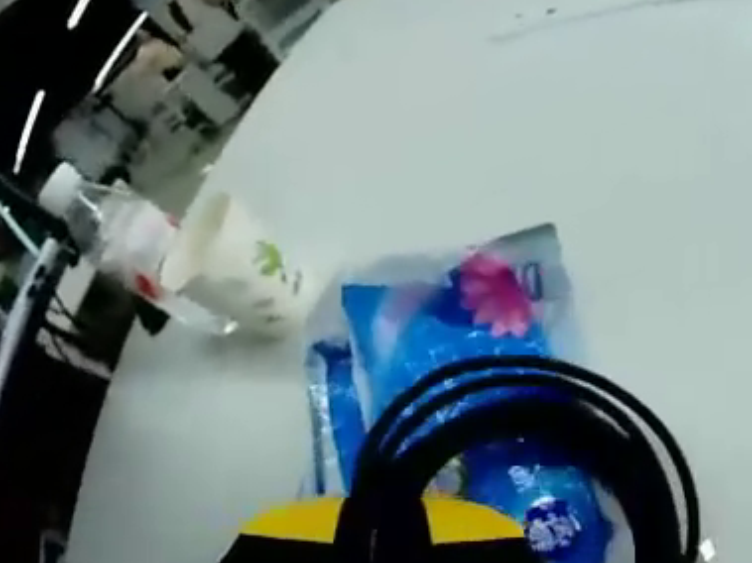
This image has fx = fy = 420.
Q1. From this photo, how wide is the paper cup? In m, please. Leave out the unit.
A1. 0.055

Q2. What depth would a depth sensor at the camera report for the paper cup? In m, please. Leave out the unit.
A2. 0.220

